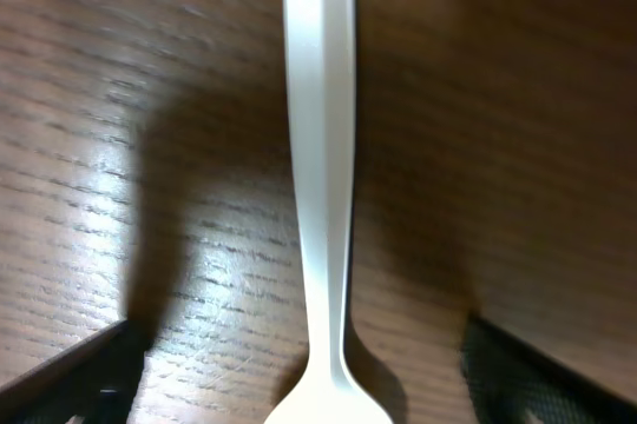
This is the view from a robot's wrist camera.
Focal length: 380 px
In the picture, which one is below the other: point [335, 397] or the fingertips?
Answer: point [335, 397]
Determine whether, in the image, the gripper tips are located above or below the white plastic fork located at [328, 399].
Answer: above
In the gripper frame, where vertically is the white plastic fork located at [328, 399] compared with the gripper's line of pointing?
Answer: 1.4 cm down
